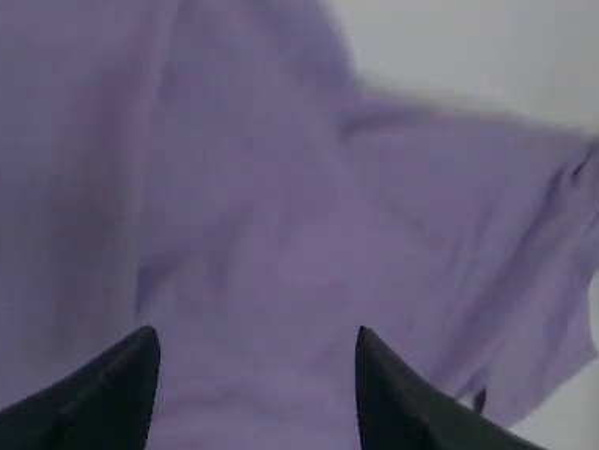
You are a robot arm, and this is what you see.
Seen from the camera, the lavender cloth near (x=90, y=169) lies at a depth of 28.7 cm.
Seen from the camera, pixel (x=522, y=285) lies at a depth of 53.3 cm.
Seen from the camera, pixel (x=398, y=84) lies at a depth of 40.2 cm.
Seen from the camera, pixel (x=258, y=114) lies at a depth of 34.0 cm.
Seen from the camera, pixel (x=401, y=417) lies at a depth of 9.4 cm.
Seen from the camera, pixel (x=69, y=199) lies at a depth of 28.2 cm.
